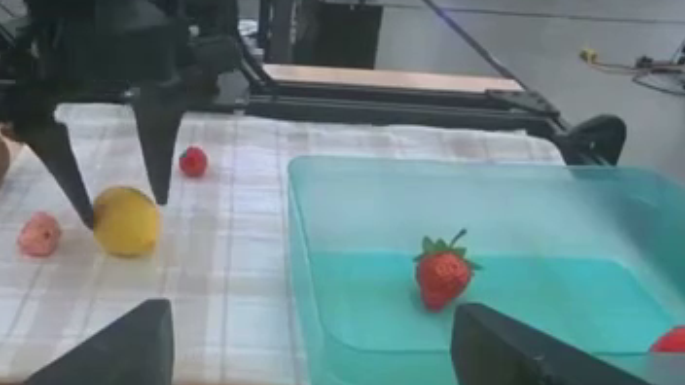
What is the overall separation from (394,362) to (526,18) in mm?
4894

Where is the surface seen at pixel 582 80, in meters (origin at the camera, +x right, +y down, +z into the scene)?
(1.347, -0.629, 3.899)

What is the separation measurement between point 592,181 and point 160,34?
0.30m

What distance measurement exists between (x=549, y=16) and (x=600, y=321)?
4780 millimetres

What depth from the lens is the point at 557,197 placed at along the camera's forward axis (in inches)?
18.17

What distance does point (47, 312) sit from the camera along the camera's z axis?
1.111 ft

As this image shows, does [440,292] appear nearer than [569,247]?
Yes

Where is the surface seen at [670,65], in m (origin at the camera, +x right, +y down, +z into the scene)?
(1.854, -0.719, 3.993)

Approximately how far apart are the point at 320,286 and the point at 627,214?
0.727 feet

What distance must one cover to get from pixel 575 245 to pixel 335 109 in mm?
273

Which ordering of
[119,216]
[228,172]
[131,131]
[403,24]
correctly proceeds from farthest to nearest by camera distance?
[403,24] → [131,131] → [228,172] → [119,216]

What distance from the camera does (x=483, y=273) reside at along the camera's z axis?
44.2 cm

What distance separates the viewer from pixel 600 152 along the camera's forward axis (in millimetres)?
631

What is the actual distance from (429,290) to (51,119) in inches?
9.53

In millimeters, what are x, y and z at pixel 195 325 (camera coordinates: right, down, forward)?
(-84, 76, 349)

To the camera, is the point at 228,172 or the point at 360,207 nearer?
the point at 360,207

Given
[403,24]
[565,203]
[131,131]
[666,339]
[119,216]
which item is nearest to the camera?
[666,339]

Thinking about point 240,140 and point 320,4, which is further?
point 320,4

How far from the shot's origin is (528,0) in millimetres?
5054

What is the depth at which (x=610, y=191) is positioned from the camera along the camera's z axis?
0.46m

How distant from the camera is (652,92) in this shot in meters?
3.86

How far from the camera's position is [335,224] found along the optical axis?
0.43 m

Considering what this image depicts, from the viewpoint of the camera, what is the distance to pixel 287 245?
0.44 metres
